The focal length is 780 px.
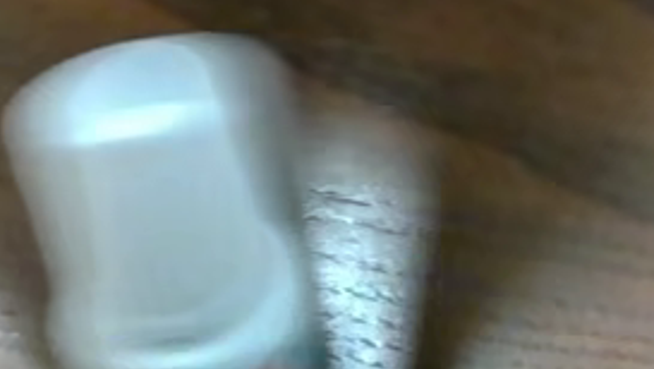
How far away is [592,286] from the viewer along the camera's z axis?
3.51 inches

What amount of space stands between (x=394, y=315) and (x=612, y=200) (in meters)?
0.026

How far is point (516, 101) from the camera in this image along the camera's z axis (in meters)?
0.075

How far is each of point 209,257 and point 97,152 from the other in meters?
0.015

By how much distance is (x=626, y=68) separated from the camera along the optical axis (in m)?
0.075

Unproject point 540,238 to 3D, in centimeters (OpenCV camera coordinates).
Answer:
(2.2, 0.6, 8.5)

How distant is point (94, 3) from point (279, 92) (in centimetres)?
1.9

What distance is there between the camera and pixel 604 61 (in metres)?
0.074

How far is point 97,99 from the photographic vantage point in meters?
0.069

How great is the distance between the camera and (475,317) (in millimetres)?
90

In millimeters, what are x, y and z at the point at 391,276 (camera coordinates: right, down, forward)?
(7, 10, 86)

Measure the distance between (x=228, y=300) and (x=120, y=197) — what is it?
0.048 ft

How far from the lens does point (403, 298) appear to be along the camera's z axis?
8.8cm

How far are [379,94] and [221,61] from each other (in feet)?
0.050

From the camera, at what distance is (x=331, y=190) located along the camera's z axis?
7.9 cm

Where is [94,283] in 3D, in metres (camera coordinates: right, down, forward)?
(-0.023, 0.010, 0.075)

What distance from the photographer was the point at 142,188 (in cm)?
7.1
